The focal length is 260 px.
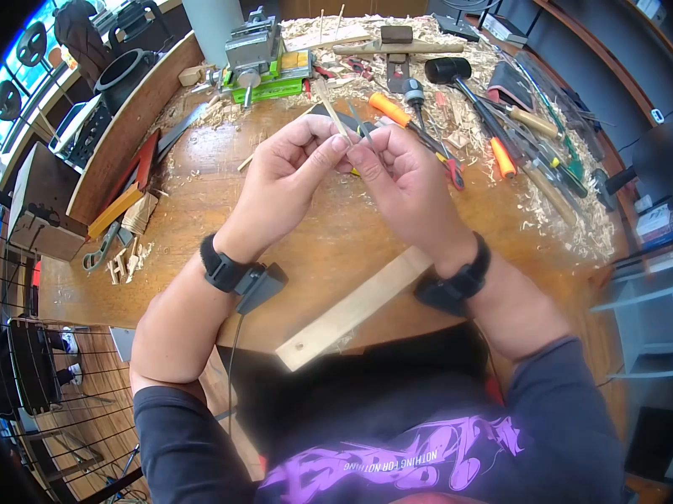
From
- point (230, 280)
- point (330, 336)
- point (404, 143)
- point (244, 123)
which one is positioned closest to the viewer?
point (404, 143)

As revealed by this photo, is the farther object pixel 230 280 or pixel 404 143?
pixel 230 280

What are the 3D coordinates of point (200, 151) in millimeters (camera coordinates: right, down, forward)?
(-243, -178, 389)

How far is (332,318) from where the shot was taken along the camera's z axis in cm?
29.4

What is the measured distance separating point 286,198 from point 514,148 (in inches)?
15.23

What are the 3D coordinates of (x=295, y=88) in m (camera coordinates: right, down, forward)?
(-0.081, -0.308, 0.414)

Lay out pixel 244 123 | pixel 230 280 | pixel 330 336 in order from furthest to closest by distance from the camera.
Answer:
1. pixel 244 123
2. pixel 330 336
3. pixel 230 280

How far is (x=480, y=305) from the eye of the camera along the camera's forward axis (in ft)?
0.877

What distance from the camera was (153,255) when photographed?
0.344 m

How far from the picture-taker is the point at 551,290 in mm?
325

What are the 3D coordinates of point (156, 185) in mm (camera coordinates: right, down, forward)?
(-330, -121, 376)

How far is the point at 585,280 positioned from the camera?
32.7 centimetres

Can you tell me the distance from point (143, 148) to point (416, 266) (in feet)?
1.811

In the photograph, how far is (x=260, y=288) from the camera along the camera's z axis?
27.2cm

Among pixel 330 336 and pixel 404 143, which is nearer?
pixel 404 143

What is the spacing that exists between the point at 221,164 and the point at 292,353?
31.3 cm

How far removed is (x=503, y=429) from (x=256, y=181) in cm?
39.4

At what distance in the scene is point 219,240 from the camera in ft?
0.779

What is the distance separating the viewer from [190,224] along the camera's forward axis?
356 millimetres

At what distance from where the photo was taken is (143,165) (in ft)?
1.143

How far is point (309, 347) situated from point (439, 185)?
225mm

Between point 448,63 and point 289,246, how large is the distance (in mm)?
455
